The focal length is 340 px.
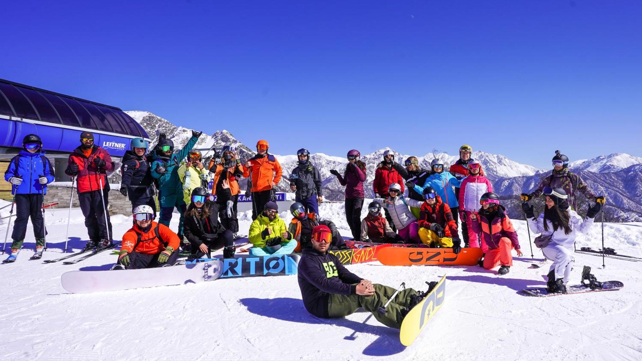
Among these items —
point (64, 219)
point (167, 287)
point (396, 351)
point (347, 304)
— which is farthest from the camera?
point (64, 219)

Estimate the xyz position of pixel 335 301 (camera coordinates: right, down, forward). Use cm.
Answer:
(15, 129, 363)

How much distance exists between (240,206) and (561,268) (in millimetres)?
13543

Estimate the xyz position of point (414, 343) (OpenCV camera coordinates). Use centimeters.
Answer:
(86, 149, 313)

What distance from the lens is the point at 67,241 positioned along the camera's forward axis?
27.1 feet

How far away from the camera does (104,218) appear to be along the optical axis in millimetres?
7453

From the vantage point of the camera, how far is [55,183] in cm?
1511

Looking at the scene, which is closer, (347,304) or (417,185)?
(347,304)

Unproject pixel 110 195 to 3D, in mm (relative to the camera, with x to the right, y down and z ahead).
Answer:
(-9464, 663, 15289)

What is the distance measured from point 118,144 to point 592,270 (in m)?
20.4

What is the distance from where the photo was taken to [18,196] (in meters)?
6.68

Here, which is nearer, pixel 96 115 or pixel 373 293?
pixel 373 293

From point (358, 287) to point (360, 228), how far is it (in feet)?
15.2

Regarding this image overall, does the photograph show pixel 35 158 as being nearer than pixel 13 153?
Yes

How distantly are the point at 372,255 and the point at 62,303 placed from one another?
4.78 metres

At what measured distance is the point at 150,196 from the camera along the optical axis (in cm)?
707

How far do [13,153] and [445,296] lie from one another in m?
17.3

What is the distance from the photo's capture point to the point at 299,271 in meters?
3.73

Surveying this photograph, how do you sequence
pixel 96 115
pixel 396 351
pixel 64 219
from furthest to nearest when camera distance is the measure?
pixel 96 115
pixel 64 219
pixel 396 351

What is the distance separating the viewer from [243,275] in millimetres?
5512

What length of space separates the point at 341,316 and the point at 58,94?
19.8 meters

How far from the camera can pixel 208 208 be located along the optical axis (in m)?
6.31

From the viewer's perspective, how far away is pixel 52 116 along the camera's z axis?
15.4 meters
